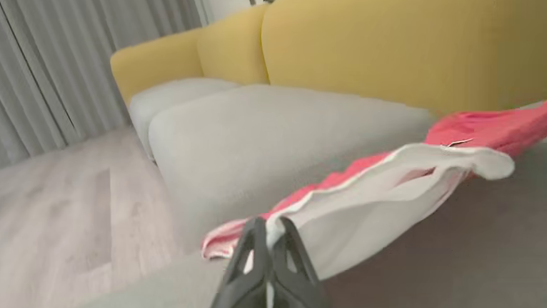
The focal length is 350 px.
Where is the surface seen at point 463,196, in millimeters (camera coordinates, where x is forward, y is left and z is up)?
(342, -188, -42)

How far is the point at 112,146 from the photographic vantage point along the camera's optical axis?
2701mm

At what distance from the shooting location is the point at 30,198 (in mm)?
1920

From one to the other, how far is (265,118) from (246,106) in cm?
19.2

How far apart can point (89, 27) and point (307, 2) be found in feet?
8.374

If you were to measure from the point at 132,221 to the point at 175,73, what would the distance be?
1.569m

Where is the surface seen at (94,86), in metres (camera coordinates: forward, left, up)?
(3.160, 1.595, 0.602)

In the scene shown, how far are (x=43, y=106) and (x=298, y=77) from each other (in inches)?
104.61

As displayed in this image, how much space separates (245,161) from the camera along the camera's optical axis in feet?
2.180

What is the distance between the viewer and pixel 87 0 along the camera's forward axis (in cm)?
301.9

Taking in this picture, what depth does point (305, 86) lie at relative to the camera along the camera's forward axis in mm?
1347

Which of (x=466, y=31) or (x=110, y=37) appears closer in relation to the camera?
(x=466, y=31)

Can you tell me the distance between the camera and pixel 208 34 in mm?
2304

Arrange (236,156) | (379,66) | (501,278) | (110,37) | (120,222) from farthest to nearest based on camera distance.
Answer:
1. (110,37)
2. (120,222)
3. (379,66)
4. (236,156)
5. (501,278)

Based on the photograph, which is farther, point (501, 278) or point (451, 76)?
point (451, 76)

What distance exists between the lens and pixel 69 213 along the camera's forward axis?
1577 mm

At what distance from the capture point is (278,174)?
61.9 cm

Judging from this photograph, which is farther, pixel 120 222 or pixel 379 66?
pixel 120 222

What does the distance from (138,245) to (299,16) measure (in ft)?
3.174

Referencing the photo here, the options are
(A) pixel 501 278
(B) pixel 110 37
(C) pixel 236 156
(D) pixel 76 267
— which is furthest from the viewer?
(B) pixel 110 37

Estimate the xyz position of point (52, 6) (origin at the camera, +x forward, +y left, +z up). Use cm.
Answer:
(292.4, 180.1, 120.4)

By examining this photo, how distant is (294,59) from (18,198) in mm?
1794

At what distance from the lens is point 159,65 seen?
2.647 metres
